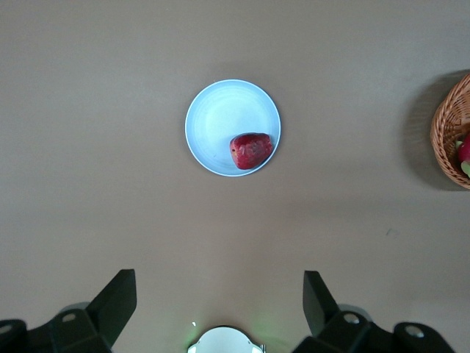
(1) The dark red apple @ (250, 148), left of the hand or right of it?
Solution: right
(2) Forward distance along the gripper's axis, fingertips to the dark red apple @ (250, 148) in centimetres? A rough figure will do.
Solution: 41
(3) Up-down offset from the TCP line to the dark red apple @ (250, 148), per the wrist camera in centimetres? A rough figure will do. Count down as positive.
Solution: -9
